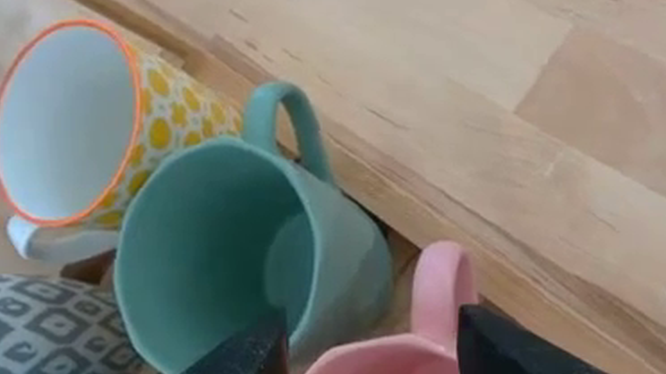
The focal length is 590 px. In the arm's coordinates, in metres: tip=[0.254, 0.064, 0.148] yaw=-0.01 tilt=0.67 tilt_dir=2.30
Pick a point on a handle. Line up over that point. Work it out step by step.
Handle: at (443, 276)
Where the gripper would land: (527, 309)
Offset right in the image: about -0.012 m
Offset up in the image: about 0.012 m
Image right, in the arm's axes = (cos(yaw), sin(yaw)) = (cos(-0.01), sin(-0.01)) = (1.000, -0.010)
Image up, in the arm's axes = (-sin(yaw), cos(yaw)) = (0.010, 1.000)
Move = offset right * image right + offset up * image up = -0.012 * (1.000, -0.010) + 0.012 * (0.010, 1.000) = (-0.012, 0.012) m
Target = tip + move = (0.254, 0.064) + (-0.012, 0.012) = (0.242, 0.076) m
Distance to move = sqrt((-0.012)^2 + 0.012^2) = 0.017 m
Lined up before the move (within 0.02 m)? 0.017 < 0.02, so yes
